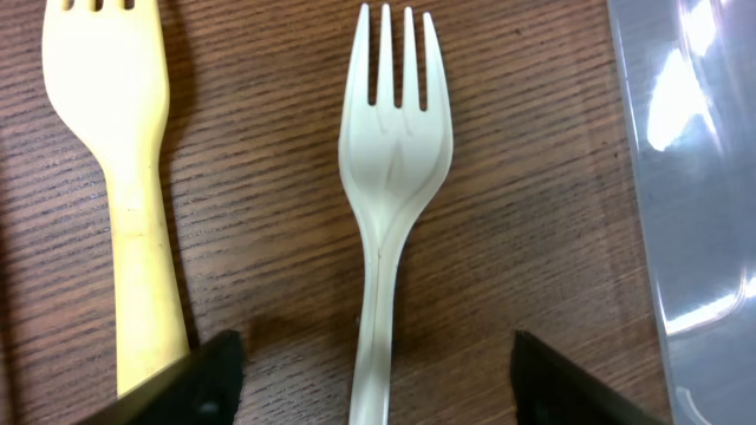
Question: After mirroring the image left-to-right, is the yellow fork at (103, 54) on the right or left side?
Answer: right

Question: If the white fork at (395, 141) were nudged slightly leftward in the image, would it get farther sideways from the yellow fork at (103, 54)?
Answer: no

